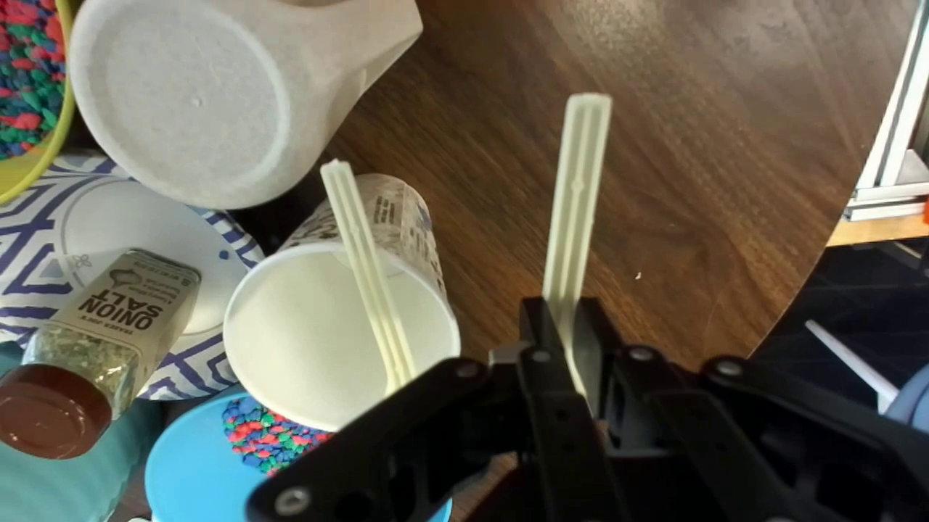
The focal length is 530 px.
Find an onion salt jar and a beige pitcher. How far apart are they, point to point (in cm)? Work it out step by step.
Onion salt jar: pixel (109, 327), depth ≈ 24.2 cm
Beige pitcher: pixel (197, 102), depth ≈ 16.5 cm
Offset in the image plane ≈ 11.1 cm
Depth offset = 24.2 - 16.5 = 7.7 cm
Total distance = √(offset in the image plane² + depth offset²) = √(11.1² + 7.7²) = 13.5 cm
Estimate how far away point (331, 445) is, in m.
0.096
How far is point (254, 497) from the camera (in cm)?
8.4
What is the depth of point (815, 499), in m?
0.102
